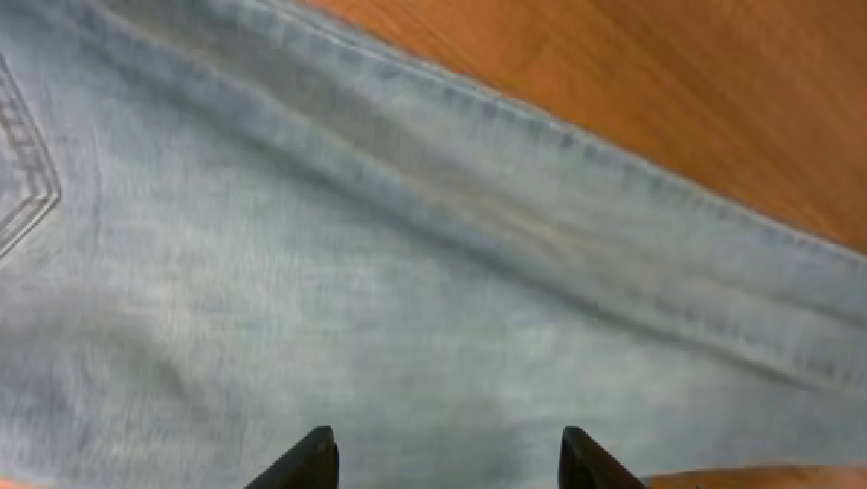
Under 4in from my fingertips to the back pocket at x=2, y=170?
No.

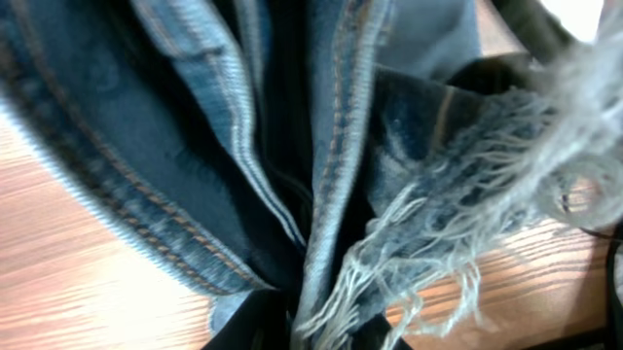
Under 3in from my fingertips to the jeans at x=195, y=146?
No.

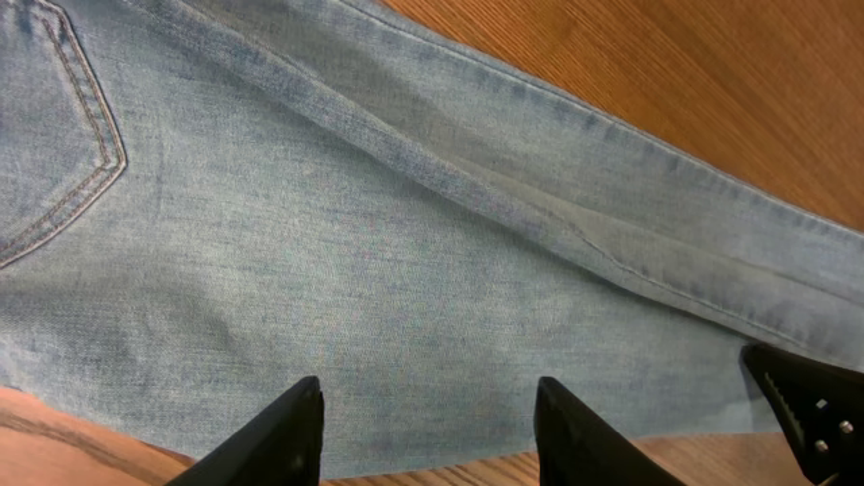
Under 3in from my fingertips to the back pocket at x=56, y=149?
No.

